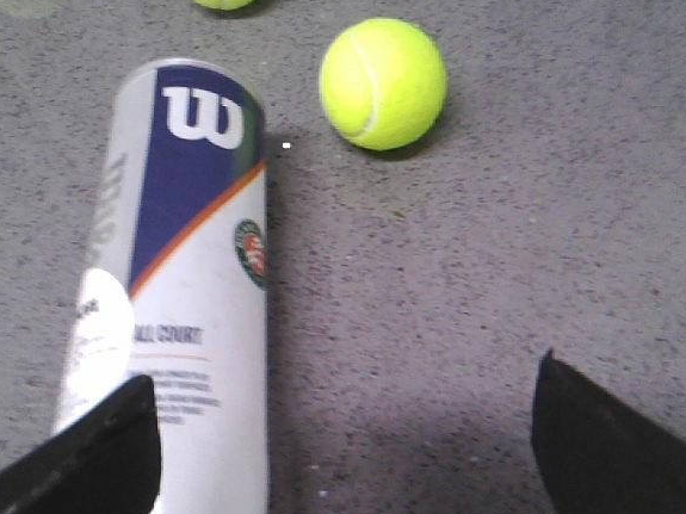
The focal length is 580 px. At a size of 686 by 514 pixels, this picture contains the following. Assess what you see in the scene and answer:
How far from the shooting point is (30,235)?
0.991 feet

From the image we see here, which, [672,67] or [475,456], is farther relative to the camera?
[672,67]

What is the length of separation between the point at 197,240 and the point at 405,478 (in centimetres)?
12.2

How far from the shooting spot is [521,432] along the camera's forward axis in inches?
9.34

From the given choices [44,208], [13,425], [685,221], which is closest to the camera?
[13,425]

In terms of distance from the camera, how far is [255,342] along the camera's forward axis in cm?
21.8

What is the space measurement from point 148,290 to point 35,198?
152 millimetres

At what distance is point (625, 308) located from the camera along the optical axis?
264 mm

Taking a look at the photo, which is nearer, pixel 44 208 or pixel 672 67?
pixel 44 208

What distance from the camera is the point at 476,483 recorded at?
8.97 inches

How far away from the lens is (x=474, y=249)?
0.932ft

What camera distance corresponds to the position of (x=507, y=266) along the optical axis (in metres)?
0.278

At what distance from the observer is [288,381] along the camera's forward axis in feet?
0.833

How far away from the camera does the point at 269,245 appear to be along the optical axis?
0.293 meters

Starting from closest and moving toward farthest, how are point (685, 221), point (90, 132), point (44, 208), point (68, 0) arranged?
point (685, 221), point (44, 208), point (90, 132), point (68, 0)

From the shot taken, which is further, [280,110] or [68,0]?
[68,0]

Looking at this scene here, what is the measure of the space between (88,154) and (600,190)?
0.909 ft

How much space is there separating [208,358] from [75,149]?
195mm

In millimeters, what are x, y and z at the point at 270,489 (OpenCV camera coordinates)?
(-29, 91, 231)

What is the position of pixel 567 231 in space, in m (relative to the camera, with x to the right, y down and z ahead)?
(0.110, -0.012, 0.287)

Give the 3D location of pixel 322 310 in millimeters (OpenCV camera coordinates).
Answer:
(-9, 25, 270)

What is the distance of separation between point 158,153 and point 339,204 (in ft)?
0.327

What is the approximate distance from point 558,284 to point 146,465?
0.215 m
